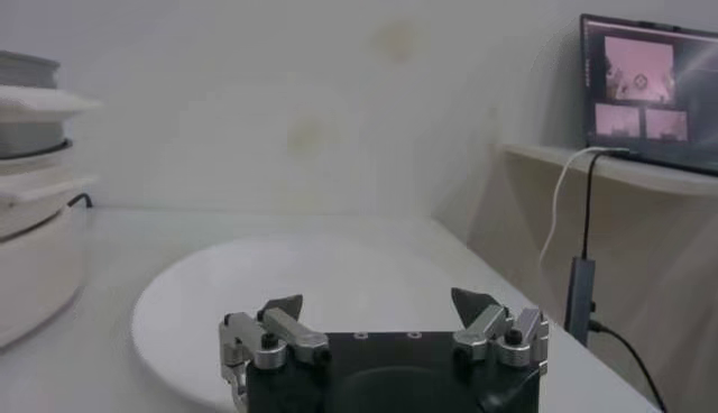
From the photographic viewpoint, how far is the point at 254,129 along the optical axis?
66.0 cm

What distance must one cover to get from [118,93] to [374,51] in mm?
440

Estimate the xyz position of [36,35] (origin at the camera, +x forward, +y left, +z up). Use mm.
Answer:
(562, 498, 272)

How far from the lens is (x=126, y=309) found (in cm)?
35.6

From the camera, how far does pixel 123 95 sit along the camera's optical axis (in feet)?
1.989

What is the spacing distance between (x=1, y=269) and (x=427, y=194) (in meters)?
0.630

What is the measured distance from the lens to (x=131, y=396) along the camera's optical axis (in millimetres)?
256

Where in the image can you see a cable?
(554,212)

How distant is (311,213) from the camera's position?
0.705 metres

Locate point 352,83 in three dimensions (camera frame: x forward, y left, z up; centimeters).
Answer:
(67.5, 1.6, 23.7)

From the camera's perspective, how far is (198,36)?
23.89 inches

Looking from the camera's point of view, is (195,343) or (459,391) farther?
(195,343)

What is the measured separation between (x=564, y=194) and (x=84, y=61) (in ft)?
3.071

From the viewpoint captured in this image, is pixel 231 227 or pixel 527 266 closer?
pixel 231 227

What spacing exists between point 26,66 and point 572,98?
2.812ft

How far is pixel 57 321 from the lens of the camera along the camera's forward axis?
0.331 metres

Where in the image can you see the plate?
(282, 292)

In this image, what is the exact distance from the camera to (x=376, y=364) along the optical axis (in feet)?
0.471

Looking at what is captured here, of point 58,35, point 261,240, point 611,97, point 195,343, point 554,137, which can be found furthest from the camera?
point 554,137
